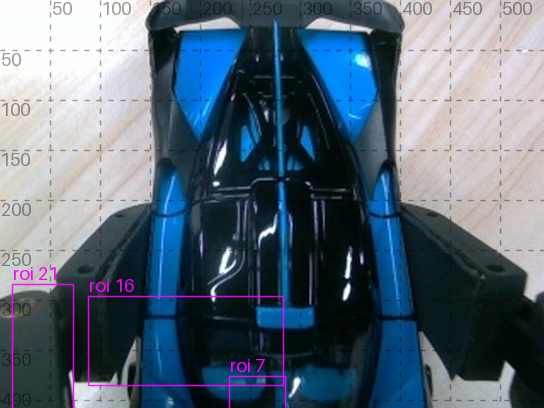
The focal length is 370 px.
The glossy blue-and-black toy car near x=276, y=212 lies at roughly 7.6 cm from the camera.
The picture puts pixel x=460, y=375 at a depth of 7.1 cm.
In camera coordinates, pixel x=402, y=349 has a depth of 7.8 cm.
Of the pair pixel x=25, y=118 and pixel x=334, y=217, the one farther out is pixel x=25, y=118.
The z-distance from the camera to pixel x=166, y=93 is 8.6 cm.
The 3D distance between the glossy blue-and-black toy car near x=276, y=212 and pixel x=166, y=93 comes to 4.0 cm.
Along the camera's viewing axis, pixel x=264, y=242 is 7.5 cm out.
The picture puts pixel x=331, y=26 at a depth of 9.1 cm.
